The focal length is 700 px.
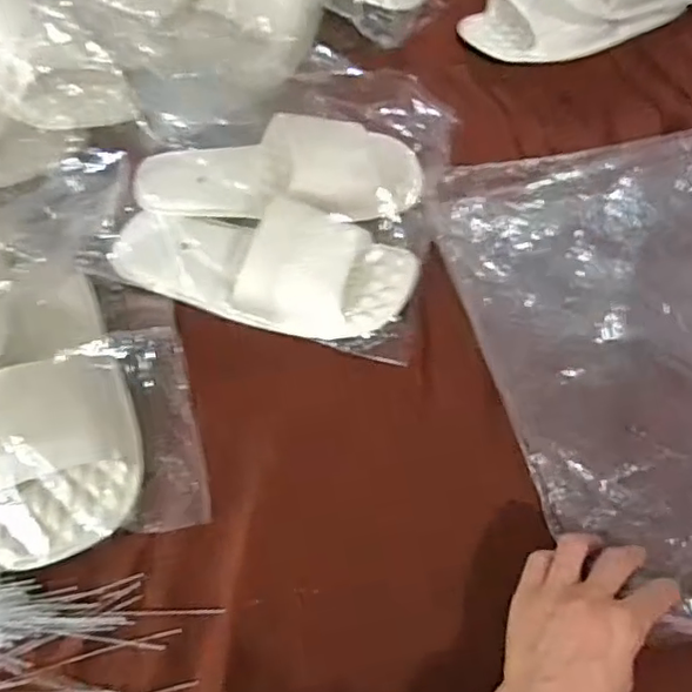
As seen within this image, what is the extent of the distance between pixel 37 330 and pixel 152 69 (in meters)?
0.254

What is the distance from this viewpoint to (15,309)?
521 mm

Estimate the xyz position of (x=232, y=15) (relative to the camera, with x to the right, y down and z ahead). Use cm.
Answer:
(-10.2, -30.3, 67.5)

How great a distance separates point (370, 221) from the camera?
1.857 feet

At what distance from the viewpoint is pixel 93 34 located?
2.004 feet

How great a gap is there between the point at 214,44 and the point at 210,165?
4.47 inches

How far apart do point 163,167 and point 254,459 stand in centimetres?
28.7

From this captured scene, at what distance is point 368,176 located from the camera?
1.881 ft

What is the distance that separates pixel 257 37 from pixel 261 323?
0.945ft

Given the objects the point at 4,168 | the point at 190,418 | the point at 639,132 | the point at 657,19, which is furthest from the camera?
the point at 657,19

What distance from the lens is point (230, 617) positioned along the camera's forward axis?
1.401 feet

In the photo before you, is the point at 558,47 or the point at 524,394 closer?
the point at 524,394

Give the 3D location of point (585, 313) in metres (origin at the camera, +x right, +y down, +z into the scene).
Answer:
(0.185, -0.024, 0.522)

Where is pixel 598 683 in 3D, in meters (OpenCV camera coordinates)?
(0.131, 0.175, 0.341)

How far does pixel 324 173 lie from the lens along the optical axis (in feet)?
1.887

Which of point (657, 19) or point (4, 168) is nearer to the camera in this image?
point (4, 168)

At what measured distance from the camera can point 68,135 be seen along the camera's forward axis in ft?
1.921

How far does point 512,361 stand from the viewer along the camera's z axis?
495mm

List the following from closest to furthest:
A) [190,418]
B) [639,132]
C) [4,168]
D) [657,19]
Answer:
1. [190,418]
2. [4,168]
3. [639,132]
4. [657,19]

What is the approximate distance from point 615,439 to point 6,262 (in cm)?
46.0

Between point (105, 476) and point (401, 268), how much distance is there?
262mm

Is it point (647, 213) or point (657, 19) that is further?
point (657, 19)

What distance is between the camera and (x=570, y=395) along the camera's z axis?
0.484 metres
